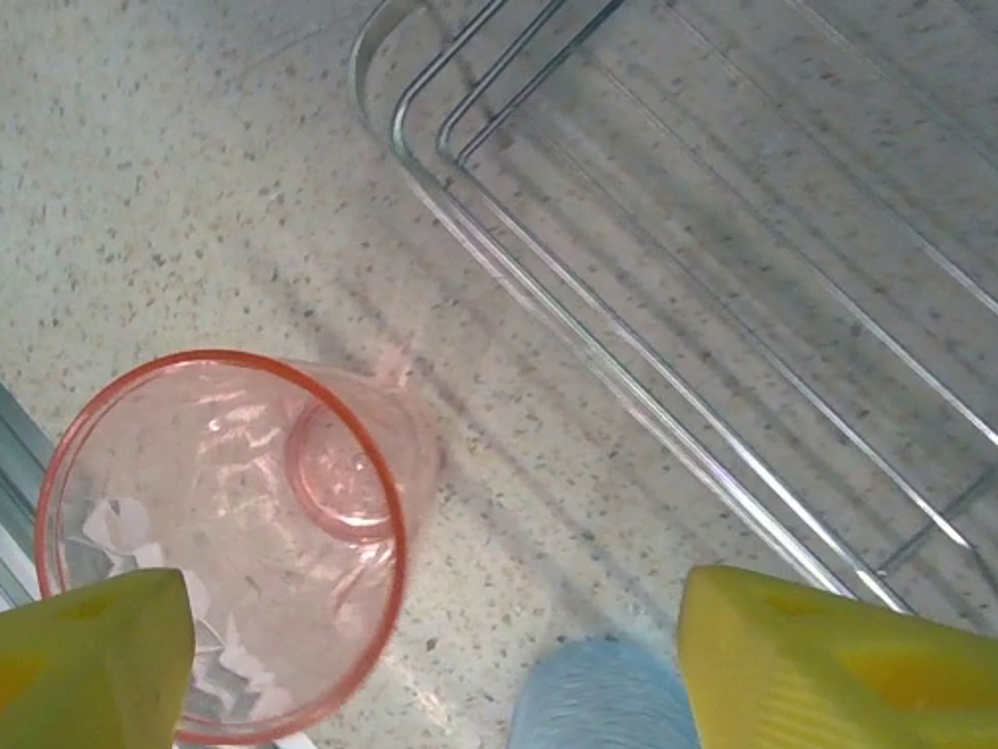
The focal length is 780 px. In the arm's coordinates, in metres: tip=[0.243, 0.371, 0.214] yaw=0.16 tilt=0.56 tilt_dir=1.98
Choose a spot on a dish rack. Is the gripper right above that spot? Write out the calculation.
Dish rack: at (716, 87)
Spot straight below the gripper: (512, 452)
Gap right in the picture: about 0.078 m
Gap up in the picture: about 0.133 m
Picture right, in the arm's axes = (cos(yaw), sin(yaw)) = (cos(0.16), sin(0.16)) = (0.987, 0.159)
Picture up, in the arm's axes = (-sin(yaw), cos(yaw)) = (-0.159, 0.987)
Move = gap right * picture right + gap up * picture up = 0.078 * (0.987, 0.159) + 0.133 * (-0.159, 0.987) = (0.056, 0.144) m
New position = tip + move = (0.243, 0.371) + (0.056, 0.144) = (0.299, 0.515) m
Distance to move = sqrt(0.056^2 + 0.144^2) = 0.155 m
Lined up (within 0.02 m)? 0.155 >= 0.02, so no
